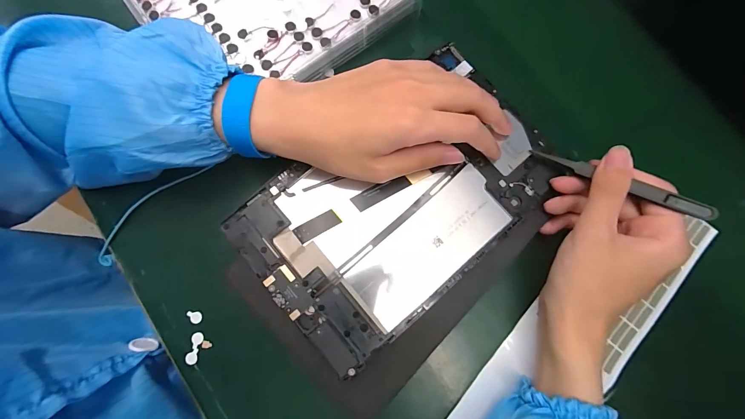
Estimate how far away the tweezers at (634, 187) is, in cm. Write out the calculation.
Edge pixels: (533, 150), (717, 217)
Real size across the line of sight ≈ 13.6 cm
Size in the image = √((717 - 533)² + (217 - 150)²) = 196 px
Focal length ≈ 340 px
Depth = focal length · real size / size in the image = 340 · 13.6 / 196 = 23.6 cm
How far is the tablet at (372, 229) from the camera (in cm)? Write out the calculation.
Edge pixels: (289, 321), (519, 118)
Real size across the line of sight ≈ 23.8 cm
Size in the image = √((519 - 289)² + (321 - 118)²) = 307 px
Depth = focal length · real size / size in the image = 340 · 23.8 / 307 = 26.4 cm
